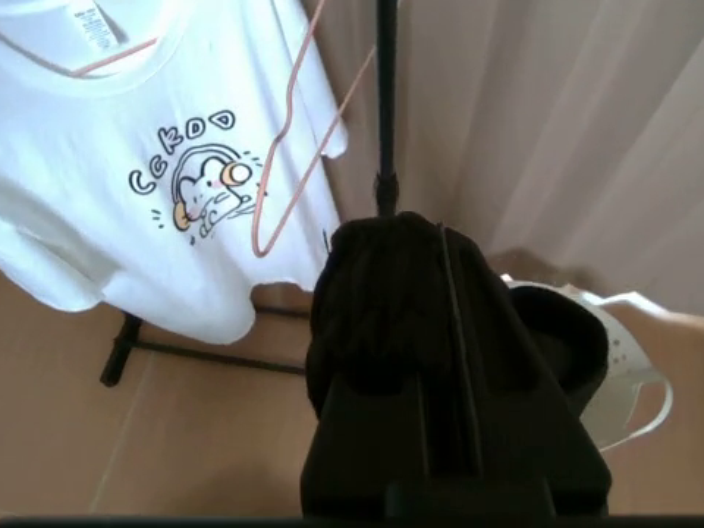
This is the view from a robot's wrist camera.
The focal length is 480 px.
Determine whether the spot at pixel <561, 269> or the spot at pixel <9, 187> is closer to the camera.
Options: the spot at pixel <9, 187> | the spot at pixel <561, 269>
the spot at pixel <9, 187>
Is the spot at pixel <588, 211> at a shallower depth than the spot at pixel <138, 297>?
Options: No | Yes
No
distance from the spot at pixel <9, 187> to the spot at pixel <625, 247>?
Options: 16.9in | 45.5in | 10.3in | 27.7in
45.5in
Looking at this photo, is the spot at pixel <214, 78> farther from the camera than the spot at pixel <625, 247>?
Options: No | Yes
No
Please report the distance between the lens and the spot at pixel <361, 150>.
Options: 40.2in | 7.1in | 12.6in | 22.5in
40.2in
